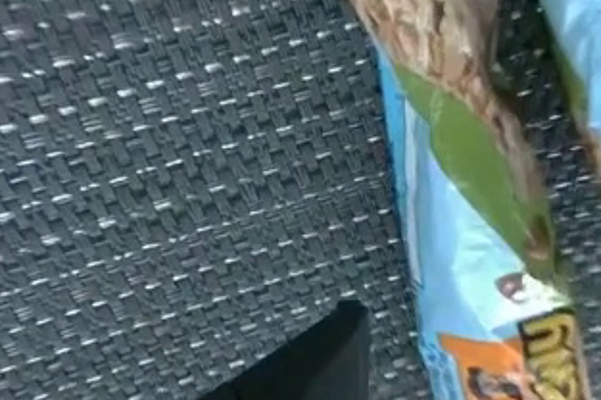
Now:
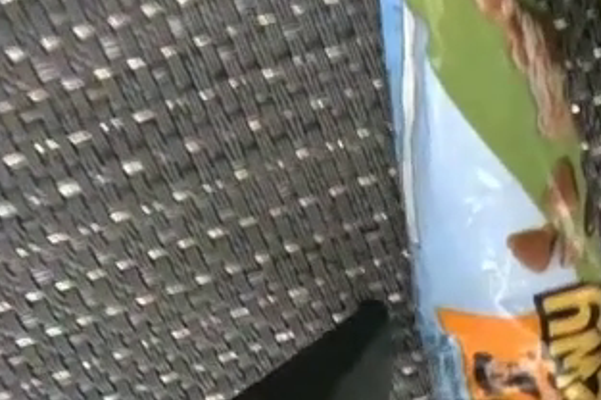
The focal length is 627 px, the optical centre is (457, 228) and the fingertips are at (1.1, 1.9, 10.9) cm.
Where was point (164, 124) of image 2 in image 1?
[190, 169]
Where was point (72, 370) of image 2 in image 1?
[102, 374]
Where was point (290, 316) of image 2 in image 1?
[291, 329]
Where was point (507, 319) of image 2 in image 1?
[497, 342]
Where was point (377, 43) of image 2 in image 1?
[373, 108]
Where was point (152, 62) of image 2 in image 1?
[182, 117]
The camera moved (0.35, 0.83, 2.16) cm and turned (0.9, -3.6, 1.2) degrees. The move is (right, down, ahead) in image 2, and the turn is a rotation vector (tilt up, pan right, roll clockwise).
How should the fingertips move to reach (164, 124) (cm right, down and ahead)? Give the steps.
In image 1: (190, 169)
Lens distortion: small
With the camera's turn undone = (190, 169) rotated by (-0.9, 3.6, -1.2) degrees = (235, 185)
Disparity in x = 235 − 164 = 71 px
Pixels from centre = 235 − 457 = -222 px
Depth = (focal length × move right − pixels from centre × move ahead) ÷ disparity = (627 × 0.35 − (-222) × 2.16) ÷ 71 = (219.45 − (-479.52)) ÷ 71 = 698.97 ÷ 71 = 9.8 cm
Right of the camera = (x − centre x) × depth ÷ focal length = (164 − 457) × 9.8 ÷ 627 = -4.6 cm
Down from the camera = (y − centre y) × depth ÷ focal length = (124 − 228) × 9.8 ÷ 627 = -1.6 cm
From the fingertips = (right, down, depth) − fingertips = (-4.6, -1.6, 9.8) − (1.1, 1.9, 10.9) = (-5.7, -3.5, -1.1) cm
Between the fingers? no
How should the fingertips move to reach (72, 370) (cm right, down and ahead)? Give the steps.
In image 1: (102, 374)
Lens distortion: small
With the camera's turn undone = (102, 374) rotated by (-0.9, 3.6, -1.2) degrees = (154, 386)
Disparity in x = 154 − 72 = 82 px
Pixels from centre = 154 − 457 = -303 px
Depth = (focal length × move right − pixels from centre × move ahead) ÷ disparity = (627 × 0.35 − (-303) × 2.16) ÷ 82 = (219.45 − (-654.48)) ÷ 82 = 873.93 ÷ 82 = 10.7 cm
Right of the camera = (x − centre x) × depth ÷ focal length = (72 − 457) × 10.7 ÷ 627 = -6.6 cm
Down from the camera = (y − centre y) × depth ÷ focal length = (370 − 228) × 10.7 ÷ 627 = 2.4 cm
From the fingertips = (right, down, depth) − fingertips = (-6.6, 2.4, 10.7) − (1.1, 1.9, 10.9) = (-7.7, 0.5, -0.2) cm
Between the fingers? no
